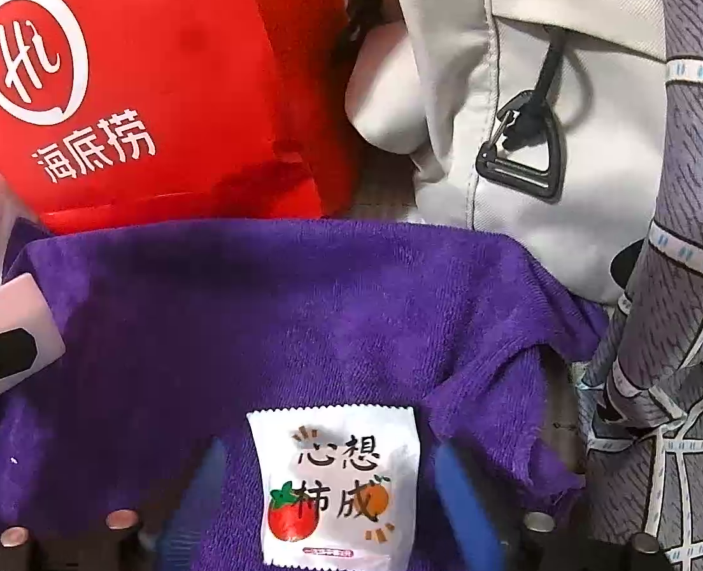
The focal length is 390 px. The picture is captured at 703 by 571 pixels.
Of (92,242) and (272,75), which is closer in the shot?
(272,75)

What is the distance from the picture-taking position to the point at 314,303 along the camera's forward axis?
17.4cm

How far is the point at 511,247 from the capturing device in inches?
5.68

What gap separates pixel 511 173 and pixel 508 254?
0.102ft

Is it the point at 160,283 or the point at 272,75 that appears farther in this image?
the point at 160,283

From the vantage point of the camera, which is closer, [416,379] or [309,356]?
[416,379]

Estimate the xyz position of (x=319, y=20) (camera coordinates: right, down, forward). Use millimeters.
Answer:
(-12, -121, 147)

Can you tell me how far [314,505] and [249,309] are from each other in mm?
97

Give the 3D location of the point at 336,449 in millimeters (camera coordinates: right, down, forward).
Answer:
(-5, 57, 128)

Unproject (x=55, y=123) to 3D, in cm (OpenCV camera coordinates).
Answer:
(-14.5, -8.9, 14.4)

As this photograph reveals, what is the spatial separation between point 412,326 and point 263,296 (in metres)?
0.07

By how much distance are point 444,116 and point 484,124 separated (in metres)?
0.02

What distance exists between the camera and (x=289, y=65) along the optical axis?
134 millimetres

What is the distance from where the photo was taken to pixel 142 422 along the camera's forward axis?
159 millimetres

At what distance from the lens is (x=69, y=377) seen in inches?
7.15

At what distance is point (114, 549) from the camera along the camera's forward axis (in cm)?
5.3

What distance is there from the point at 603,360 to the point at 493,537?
90mm

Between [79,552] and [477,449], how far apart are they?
11.1 cm

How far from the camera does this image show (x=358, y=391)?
0.484ft

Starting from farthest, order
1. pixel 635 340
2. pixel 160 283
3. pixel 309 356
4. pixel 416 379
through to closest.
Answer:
pixel 160 283
pixel 309 356
pixel 416 379
pixel 635 340

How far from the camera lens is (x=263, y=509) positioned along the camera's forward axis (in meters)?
0.13

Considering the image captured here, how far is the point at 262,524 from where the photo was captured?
4.85 inches

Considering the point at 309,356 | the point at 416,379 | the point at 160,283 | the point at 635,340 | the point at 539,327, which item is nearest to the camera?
the point at 635,340
